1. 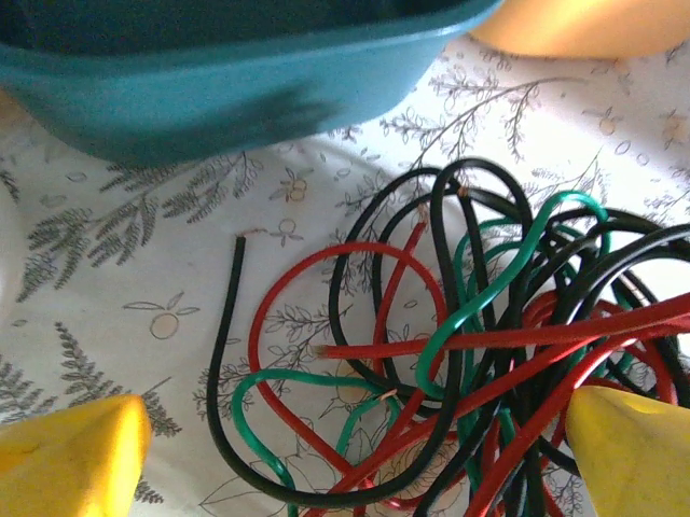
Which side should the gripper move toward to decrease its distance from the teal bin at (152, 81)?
left
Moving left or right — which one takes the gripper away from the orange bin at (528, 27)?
left
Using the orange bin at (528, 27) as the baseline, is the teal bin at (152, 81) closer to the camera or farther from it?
closer
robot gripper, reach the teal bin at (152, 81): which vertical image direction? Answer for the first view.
up
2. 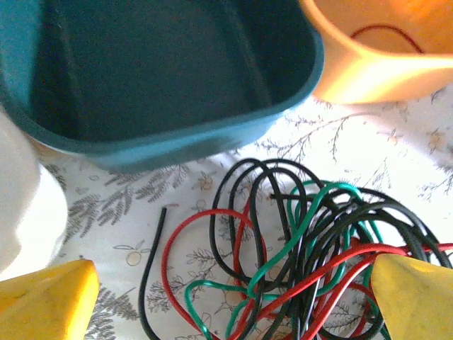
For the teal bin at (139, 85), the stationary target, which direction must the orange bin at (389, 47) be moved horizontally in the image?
left
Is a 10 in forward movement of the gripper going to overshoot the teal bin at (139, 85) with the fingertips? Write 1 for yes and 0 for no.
1
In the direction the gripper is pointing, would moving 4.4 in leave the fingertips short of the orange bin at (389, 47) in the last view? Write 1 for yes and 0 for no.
1
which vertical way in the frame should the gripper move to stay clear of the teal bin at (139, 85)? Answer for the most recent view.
down
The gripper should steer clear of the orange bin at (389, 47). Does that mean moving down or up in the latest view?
down
